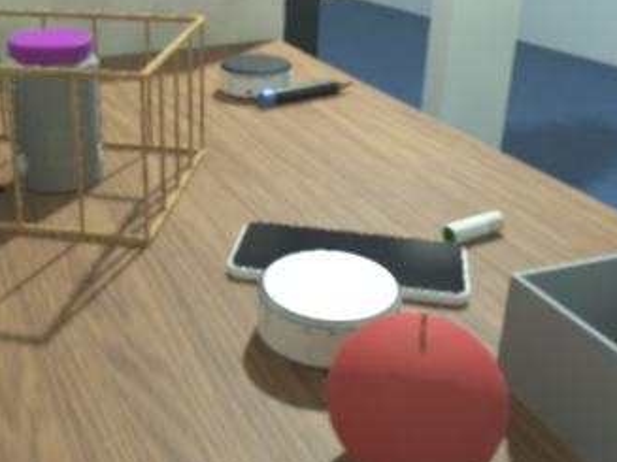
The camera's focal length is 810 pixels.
Measured from the camera, the farther of the battery at (472, 227) and the marker at (300, 93) is the marker.
The scene depth at the spot at (546, 425) is 450 millimeters.
Comparing the phone at (400, 255) and the spot at (474, 404), the smaller distance from the camera belongs to the spot at (474, 404).
Measured from the camera, the spot at (182, 134) is 812 millimeters away.
The spot at (597, 278) lies at roughly 479 millimeters from the camera.
From where the picture was taken, the spot at (399, 249) is about 597 millimeters away.
The depth of the spot at (65, 85) is 622 millimeters.
